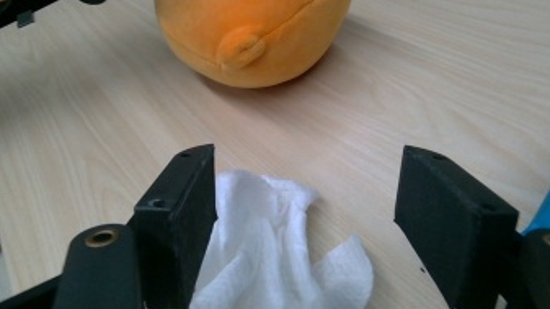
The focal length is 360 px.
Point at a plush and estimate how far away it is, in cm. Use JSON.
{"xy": [252, 12], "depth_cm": 20.4}
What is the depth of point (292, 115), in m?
0.240
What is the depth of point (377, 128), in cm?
21.6
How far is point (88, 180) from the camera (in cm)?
24.3
